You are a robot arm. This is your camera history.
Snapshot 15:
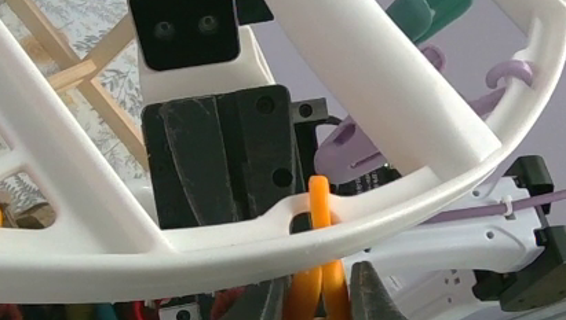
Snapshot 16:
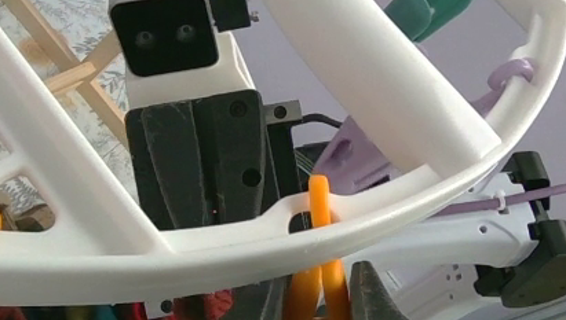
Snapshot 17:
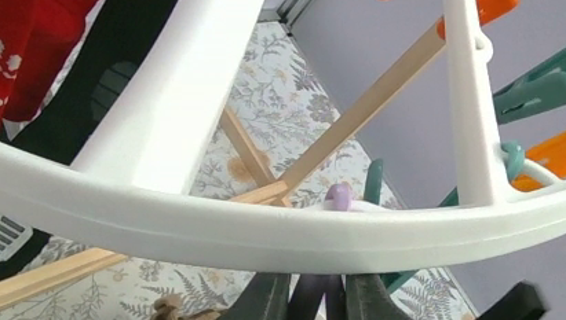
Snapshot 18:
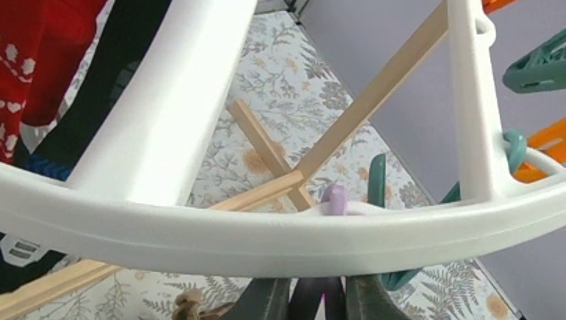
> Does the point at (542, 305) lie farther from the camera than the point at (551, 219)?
yes
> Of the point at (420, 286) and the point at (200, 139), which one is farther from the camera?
the point at (420, 286)
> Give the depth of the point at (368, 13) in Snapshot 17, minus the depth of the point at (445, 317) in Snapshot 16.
40.1 centimeters
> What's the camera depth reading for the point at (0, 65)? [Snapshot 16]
roughly 11.1 centimeters
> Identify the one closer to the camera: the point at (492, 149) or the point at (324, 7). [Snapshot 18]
the point at (492, 149)
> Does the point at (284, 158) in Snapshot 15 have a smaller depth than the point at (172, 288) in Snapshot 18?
yes
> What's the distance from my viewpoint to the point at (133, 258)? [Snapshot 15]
roughly 10.3 centimeters
